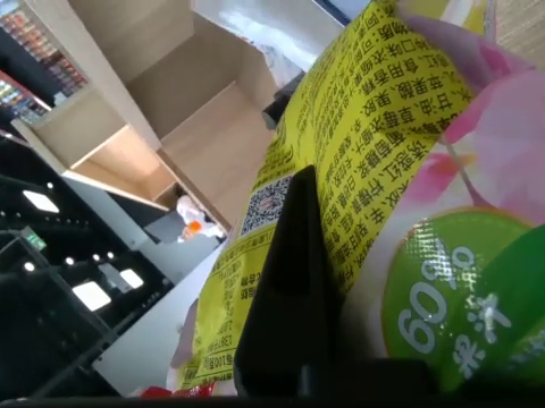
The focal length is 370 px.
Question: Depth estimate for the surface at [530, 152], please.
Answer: 6 cm

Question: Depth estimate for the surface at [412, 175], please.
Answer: 7 cm

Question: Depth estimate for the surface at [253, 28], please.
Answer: 44 cm

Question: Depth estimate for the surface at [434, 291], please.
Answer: 6 cm

